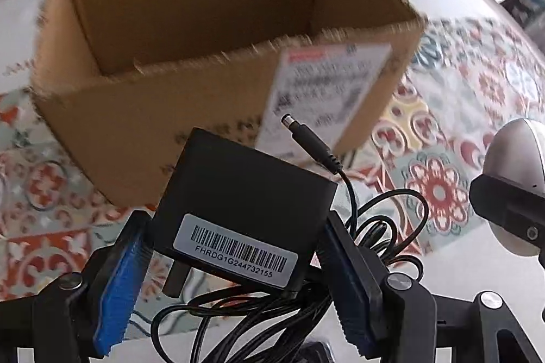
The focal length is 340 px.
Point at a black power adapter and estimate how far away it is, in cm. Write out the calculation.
Location: (238, 213)
Opposite edges: (166, 189), (315, 246)
Span in pixels = sqrt((315 - 166)^2 + (246 - 189)^2) = 160 px
Actual span ≈ 5.0 cm
Distance = focal length * actual span / span in pixels = 340 * 5.0 / 160 = 10.6 cm
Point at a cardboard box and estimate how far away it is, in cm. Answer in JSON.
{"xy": [224, 32], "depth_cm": 32.3}
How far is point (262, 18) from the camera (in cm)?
32.0
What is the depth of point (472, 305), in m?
0.062
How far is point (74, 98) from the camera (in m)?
0.152
